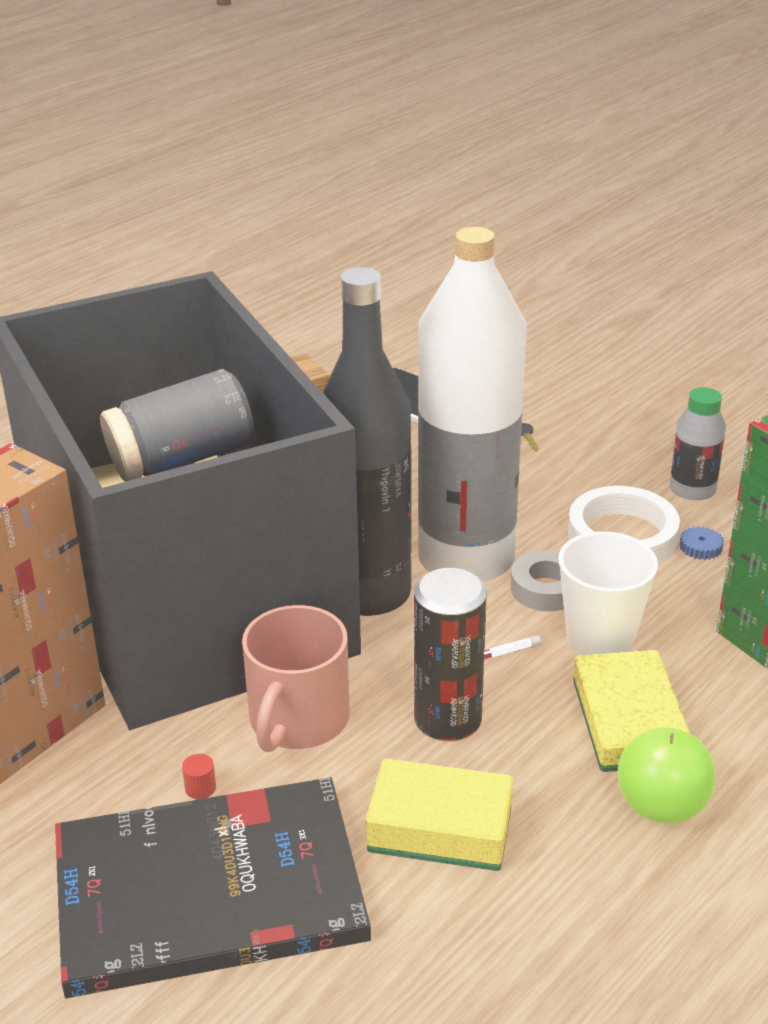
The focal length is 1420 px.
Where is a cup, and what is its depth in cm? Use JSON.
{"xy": [605, 608], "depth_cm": 112.2}
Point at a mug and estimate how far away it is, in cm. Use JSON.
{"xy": [298, 694], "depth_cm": 105.5}
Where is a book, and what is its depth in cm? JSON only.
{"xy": [205, 886], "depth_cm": 95.9}
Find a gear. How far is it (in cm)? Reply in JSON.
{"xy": [701, 543], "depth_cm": 128.0}
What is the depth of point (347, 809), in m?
1.036
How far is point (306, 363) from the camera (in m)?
1.470
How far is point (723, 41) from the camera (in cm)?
251.0
